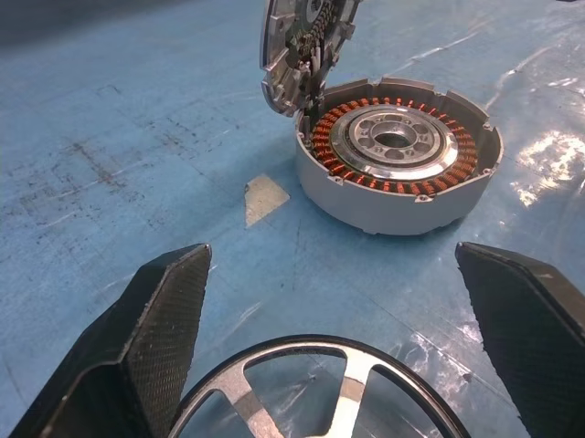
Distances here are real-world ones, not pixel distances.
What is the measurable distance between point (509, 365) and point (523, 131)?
0.19 m

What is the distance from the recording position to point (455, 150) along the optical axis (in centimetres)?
16.5

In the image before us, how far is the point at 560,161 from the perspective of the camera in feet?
0.66

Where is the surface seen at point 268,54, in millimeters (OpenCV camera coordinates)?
(-9, -58, 122)

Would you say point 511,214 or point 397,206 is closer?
point 397,206

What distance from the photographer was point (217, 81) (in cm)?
26.6

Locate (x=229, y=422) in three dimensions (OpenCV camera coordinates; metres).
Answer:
(-0.021, 0.065, 0.116)

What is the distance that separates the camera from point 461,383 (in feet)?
0.41

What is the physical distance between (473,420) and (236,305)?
0.09 m

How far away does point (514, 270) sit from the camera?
75 mm

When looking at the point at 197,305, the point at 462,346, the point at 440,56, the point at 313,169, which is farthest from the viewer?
the point at 440,56

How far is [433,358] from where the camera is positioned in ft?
0.42

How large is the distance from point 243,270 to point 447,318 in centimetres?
8.5

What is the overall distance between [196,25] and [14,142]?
20.3cm

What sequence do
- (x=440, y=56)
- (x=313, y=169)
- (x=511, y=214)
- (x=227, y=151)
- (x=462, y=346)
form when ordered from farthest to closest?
(x=440, y=56)
(x=227, y=151)
(x=511, y=214)
(x=313, y=169)
(x=462, y=346)

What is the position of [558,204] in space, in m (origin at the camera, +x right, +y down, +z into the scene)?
(0.132, -0.009, 0.177)

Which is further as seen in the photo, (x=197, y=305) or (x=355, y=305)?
(x=355, y=305)

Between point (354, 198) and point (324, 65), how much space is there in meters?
0.07

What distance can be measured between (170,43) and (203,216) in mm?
217

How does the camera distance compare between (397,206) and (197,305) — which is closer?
(197,305)

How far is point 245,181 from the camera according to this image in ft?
0.63

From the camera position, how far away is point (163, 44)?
31.2cm

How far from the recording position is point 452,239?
0.542 ft
